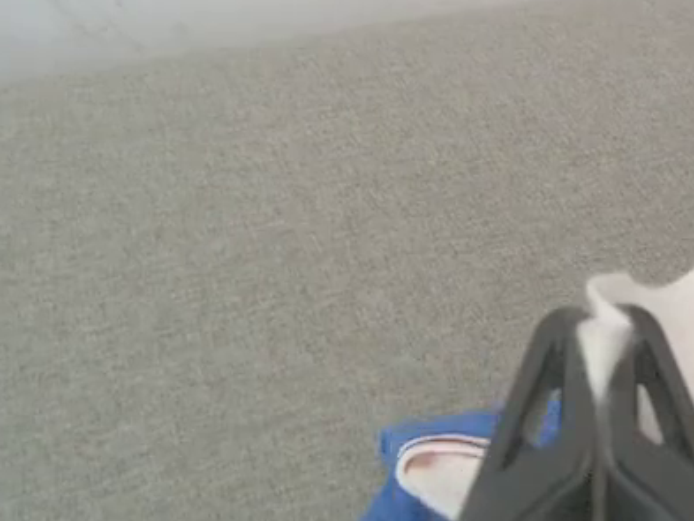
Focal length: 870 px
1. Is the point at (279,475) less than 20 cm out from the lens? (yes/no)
no
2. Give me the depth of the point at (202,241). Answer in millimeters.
312 mm
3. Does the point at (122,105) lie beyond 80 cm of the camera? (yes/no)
no
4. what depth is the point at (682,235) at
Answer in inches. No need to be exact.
11 in
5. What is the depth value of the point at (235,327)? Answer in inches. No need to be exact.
11 in
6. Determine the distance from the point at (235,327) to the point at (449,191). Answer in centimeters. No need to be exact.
9 cm
